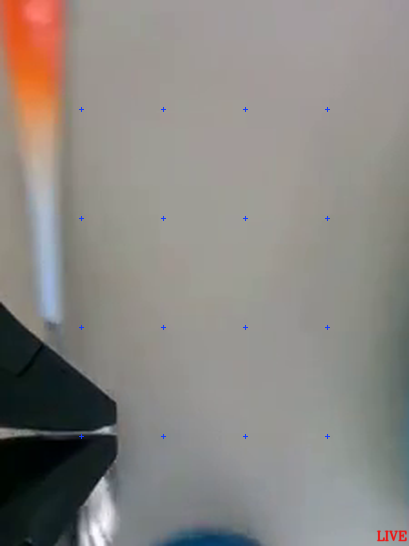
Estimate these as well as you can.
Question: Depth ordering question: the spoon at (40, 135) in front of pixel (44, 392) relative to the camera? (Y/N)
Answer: N

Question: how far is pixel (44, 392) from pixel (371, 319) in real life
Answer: 0.152 m

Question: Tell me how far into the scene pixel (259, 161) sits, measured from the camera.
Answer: 0.190 m

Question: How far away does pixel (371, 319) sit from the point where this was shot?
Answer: 0.205 m

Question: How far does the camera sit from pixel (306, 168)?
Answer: 0.194 m

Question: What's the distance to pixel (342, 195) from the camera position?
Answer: 0.198 m

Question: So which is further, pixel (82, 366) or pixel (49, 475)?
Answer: pixel (82, 366)

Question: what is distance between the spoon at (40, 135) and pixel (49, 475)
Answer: 0.120 m

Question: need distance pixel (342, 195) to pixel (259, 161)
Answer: 0.030 m

